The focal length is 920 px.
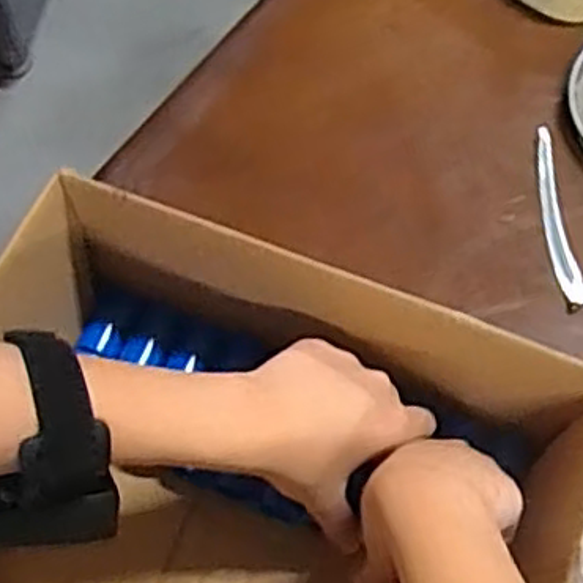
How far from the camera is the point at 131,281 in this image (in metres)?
0.51

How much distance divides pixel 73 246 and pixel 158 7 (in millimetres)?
1202

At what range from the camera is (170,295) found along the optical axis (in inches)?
20.10

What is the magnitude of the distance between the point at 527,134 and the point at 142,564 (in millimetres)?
370

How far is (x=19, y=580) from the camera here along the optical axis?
476mm

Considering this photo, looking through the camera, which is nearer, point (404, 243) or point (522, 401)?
point (522, 401)

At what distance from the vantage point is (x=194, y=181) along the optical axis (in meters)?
0.60

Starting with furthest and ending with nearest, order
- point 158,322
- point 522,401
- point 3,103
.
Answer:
point 3,103
point 158,322
point 522,401

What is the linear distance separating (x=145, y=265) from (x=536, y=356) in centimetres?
20.9

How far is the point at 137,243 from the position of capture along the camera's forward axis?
48.3cm

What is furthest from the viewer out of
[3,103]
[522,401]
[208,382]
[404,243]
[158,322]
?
[3,103]

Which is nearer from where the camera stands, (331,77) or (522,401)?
(522,401)

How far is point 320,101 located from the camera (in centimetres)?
63.7

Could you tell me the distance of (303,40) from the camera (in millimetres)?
663

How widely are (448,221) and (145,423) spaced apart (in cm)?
29.8

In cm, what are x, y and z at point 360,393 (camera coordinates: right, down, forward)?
(3.2, 4.8, 43.3)

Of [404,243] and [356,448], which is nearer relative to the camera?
[356,448]

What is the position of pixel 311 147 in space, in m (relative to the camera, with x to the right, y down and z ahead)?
(0.013, -0.094, 0.621)

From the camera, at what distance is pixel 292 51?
2.155ft

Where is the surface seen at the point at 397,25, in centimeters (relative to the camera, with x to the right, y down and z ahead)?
(7.5, -18.4, 67.1)

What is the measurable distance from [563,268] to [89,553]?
1.089 ft

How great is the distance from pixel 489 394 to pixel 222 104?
0.920ft

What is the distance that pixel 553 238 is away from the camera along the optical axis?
0.59 meters
